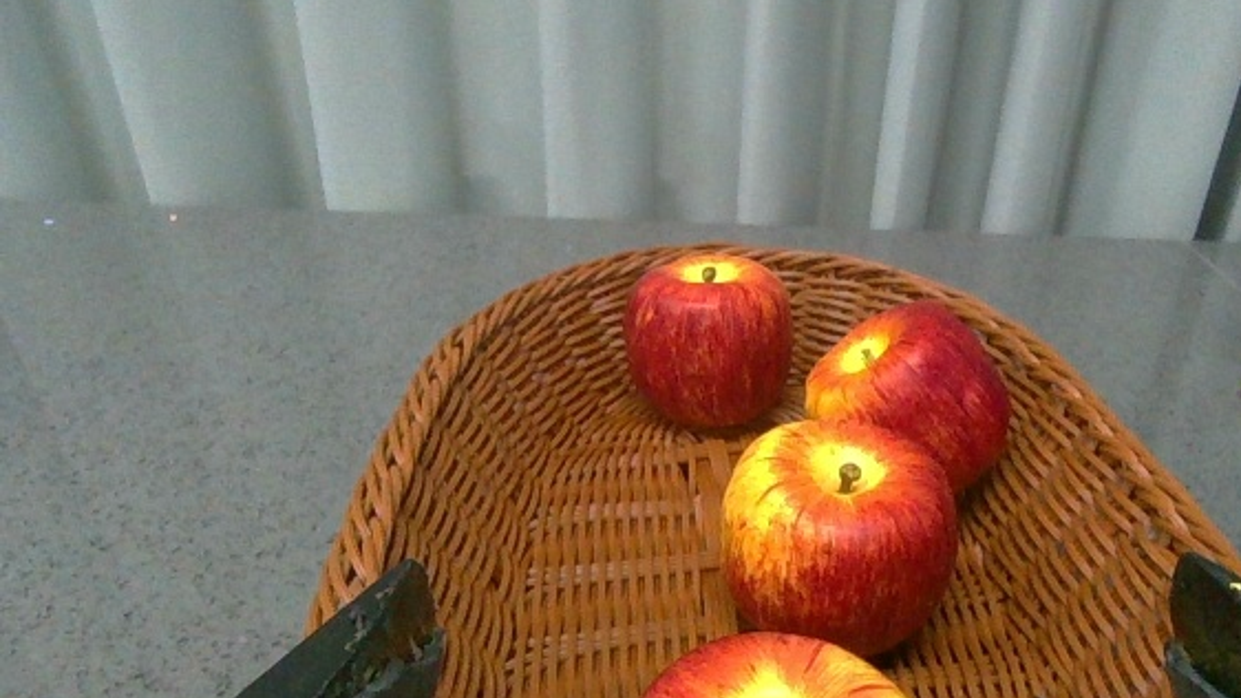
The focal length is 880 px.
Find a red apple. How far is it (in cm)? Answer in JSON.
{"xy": [709, 314], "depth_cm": 34.0}
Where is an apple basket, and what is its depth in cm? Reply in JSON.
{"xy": [557, 513], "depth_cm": 33.4}
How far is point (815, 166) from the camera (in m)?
0.661
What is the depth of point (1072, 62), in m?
0.599
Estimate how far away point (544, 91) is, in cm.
59.7
